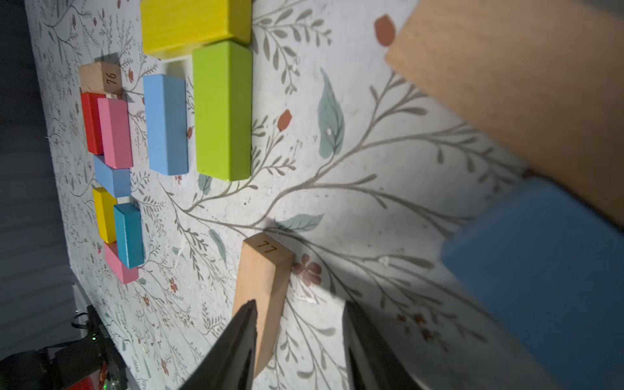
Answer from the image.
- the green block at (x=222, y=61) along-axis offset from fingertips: 0.052 m.
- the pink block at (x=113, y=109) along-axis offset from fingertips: 0.146 m.
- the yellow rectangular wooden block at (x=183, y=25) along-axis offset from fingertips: 0.076 m.
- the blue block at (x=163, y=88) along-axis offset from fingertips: 0.085 m.
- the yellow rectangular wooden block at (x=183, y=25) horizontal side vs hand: Left.
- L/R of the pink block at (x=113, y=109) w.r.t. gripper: Left.
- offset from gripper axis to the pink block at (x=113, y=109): 0.175 m to the left, then 0.061 m up.
